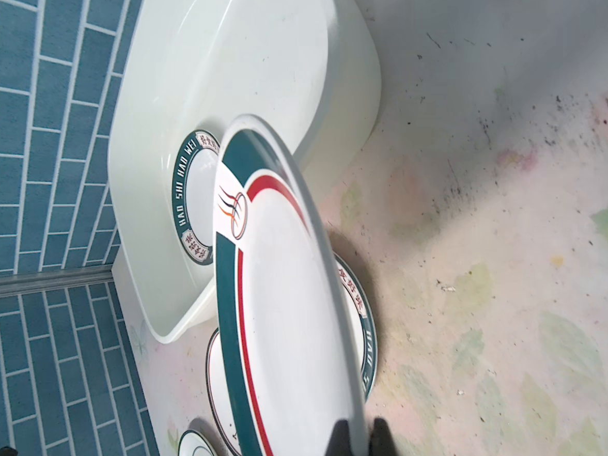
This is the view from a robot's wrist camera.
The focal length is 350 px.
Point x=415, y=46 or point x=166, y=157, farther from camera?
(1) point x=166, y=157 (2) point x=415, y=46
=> 1
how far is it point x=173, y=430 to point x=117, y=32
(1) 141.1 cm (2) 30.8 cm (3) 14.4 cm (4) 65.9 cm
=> 4
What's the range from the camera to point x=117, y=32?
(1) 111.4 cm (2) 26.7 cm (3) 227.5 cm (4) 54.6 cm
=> 4
